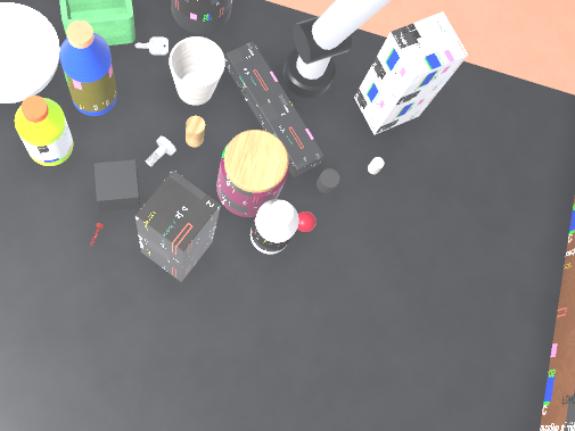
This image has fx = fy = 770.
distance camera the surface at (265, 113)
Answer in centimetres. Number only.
104.6

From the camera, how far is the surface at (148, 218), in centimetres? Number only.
83.1

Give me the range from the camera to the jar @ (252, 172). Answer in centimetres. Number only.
93.2

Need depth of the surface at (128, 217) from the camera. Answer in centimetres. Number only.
102.1

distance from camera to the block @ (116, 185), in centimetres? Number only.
97.6

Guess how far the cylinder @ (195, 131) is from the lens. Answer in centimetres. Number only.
100.9

